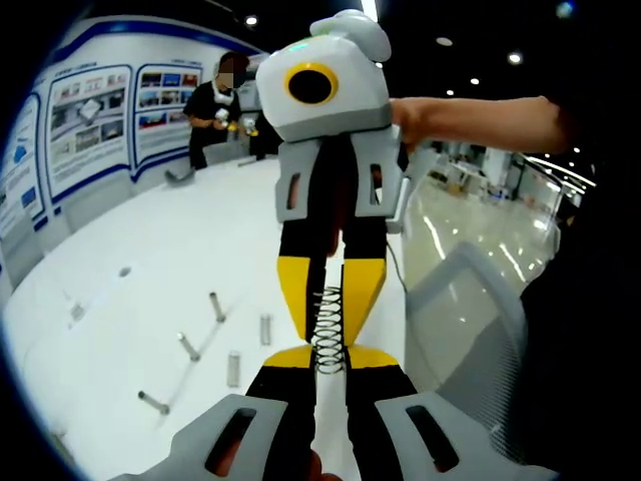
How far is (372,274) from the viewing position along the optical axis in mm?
99

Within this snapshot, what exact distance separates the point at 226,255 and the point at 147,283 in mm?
196

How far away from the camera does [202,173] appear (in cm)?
105.8

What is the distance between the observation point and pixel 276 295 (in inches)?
14.23

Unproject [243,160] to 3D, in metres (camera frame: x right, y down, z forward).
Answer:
(-0.584, -0.618, 1.386)

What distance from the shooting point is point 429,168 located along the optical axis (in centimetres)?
98.0

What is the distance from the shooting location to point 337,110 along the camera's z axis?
0.327 feet

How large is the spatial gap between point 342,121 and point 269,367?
132mm

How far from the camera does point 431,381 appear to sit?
24.2cm

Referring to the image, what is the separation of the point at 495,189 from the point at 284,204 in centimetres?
628.8

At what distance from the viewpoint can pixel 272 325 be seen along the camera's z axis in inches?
12.02

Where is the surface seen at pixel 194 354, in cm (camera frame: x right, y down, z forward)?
(-17.5, 14.7, 22.1)

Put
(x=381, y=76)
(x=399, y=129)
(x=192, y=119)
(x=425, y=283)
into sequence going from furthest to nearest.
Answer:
(x=192, y=119) → (x=425, y=283) → (x=399, y=129) → (x=381, y=76)

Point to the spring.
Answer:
[329, 331]

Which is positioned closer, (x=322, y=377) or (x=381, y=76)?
(x=381, y=76)

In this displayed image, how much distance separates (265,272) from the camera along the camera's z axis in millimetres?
411

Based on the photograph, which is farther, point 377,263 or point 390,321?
point 390,321

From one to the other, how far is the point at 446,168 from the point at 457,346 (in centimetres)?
562.0
